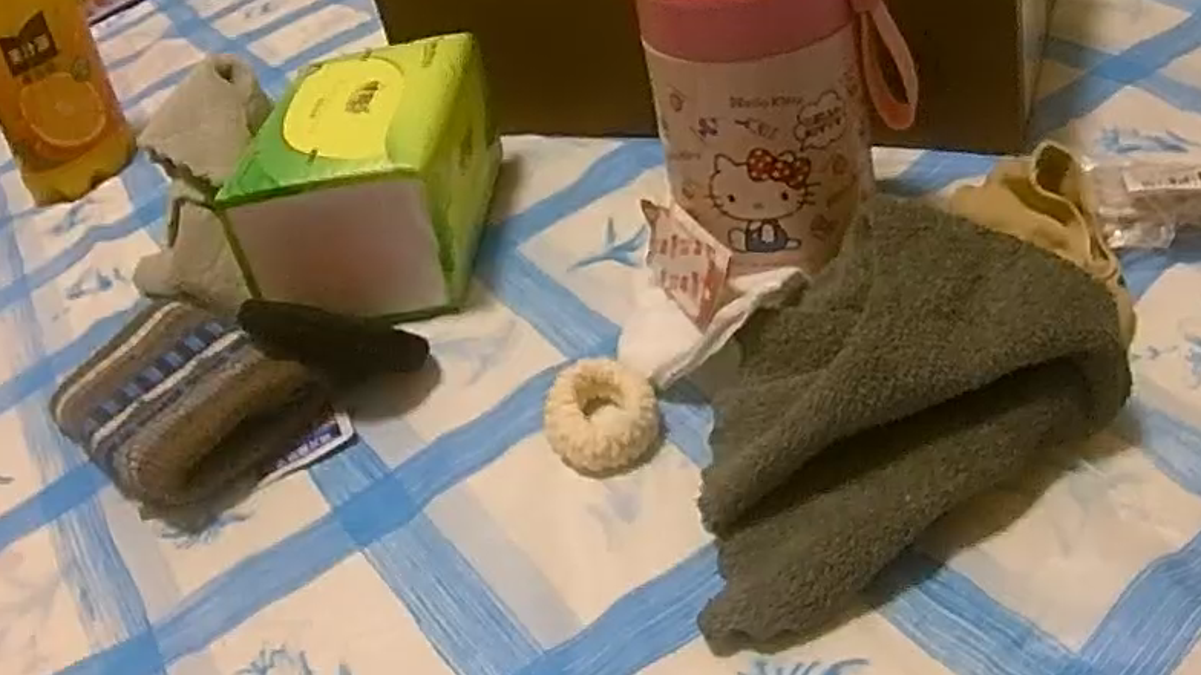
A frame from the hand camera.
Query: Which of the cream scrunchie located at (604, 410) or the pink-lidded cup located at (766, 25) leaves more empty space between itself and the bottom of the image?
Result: the pink-lidded cup
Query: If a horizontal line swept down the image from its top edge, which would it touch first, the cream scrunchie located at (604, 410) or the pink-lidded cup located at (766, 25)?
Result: the pink-lidded cup
